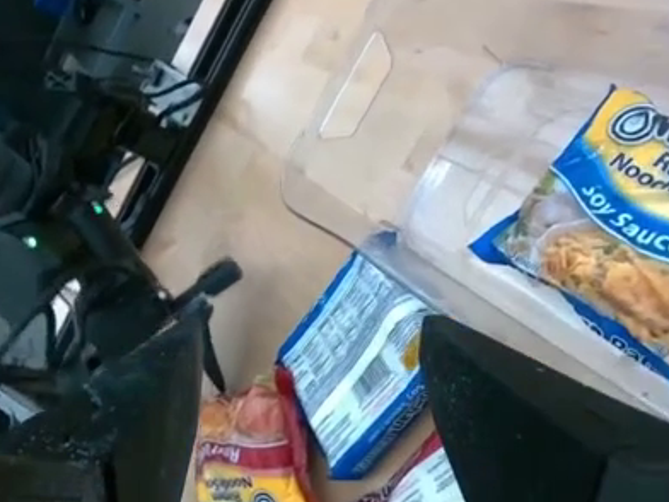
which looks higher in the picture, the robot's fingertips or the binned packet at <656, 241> the binned packet at <656, 241>
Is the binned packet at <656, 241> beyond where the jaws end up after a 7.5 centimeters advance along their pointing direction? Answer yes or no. yes
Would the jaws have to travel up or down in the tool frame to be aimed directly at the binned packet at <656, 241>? down
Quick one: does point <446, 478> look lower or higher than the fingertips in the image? lower
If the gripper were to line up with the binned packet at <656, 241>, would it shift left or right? right
